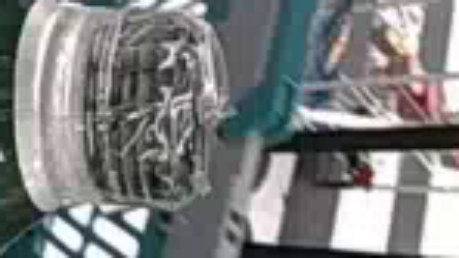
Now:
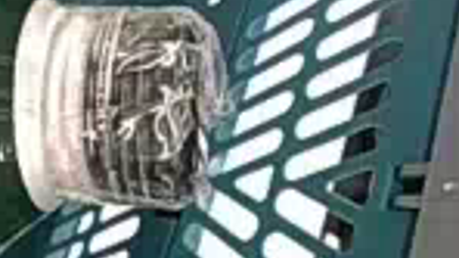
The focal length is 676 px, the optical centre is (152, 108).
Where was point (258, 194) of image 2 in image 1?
[83, 221]
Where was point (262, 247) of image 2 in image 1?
[84, 254]
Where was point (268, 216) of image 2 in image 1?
[88, 235]
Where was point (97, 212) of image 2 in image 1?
out of view
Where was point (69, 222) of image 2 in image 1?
out of view
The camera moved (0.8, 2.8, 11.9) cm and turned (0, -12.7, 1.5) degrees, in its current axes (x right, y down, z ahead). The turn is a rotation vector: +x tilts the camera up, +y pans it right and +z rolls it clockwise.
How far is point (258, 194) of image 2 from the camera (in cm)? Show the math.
Same point in image 1: (83, 221)
Lens distortion: small
With the camera's turn undone = (83, 221) rotated by (0, 12.7, -1.5) degrees = (236, 221)
Parallax in y = 221 − 194 = 27 px
Pixels from centre = 221 − 108 = 113 px
Depth = (focal length × move down − pixels from centre × move ahead) / parallax = (676 × 2.8 − 113 × 11.9) / 27 = (1892.8 − 1344.7) / 27 = 548.1 / 27 = 20.3 cm
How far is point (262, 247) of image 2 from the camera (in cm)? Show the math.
Same point in image 1: (84, 254)
Lens distortion: small
With the camera's turn undone = (84, 254) rotated by (0, 12.7, -1.5) degrees = (238, 254)
Parallax in x = 238 − 262 = -24 px
Pixels from centre = 238 − 152 = 86 px
Depth = (focal length × move right − pixels from centre × move ahead) / parallax = (676 × 0.8 − 86 × 11.9) / (-24) = (540.8 − 1023.4) / (-24) = -482.6 / (-24) = 20.1 cm
